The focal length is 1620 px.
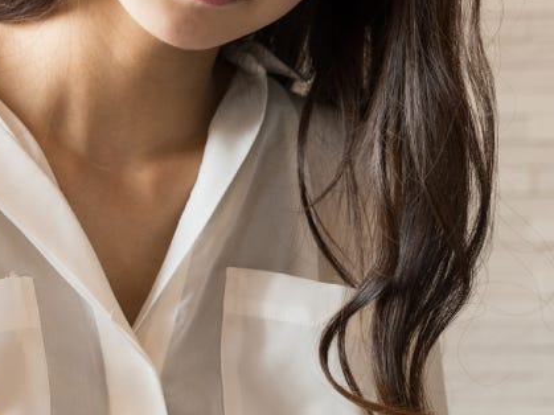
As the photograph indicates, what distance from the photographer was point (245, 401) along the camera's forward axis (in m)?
1.24

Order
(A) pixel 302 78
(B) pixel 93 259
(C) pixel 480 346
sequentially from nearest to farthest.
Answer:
(B) pixel 93 259, (A) pixel 302 78, (C) pixel 480 346

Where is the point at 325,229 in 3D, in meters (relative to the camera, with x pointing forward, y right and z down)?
(1.35, 0.04, 0.02)

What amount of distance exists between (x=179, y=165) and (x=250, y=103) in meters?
0.08

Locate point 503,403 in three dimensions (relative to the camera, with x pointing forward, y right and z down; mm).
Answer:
(2155, 291, 254)

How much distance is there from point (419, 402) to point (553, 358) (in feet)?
3.10

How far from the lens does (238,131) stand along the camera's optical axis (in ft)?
4.37

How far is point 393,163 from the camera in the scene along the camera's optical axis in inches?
50.7

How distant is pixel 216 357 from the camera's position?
125cm

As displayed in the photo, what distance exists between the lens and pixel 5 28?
50.8 inches

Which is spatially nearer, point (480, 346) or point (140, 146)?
point (140, 146)

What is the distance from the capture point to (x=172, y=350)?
123cm

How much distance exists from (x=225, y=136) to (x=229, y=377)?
0.68 feet

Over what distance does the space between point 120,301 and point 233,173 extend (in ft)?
0.47

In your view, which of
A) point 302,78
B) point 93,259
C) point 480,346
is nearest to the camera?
point 93,259

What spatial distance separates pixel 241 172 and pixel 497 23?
89 cm

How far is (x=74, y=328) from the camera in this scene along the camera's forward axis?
1184mm

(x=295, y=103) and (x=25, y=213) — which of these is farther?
(x=295, y=103)

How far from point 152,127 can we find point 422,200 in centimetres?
23

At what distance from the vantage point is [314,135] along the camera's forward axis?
4.48 ft

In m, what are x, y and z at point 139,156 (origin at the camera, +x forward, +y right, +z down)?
(1.31, -0.11, -0.04)

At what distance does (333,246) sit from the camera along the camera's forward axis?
1338 mm
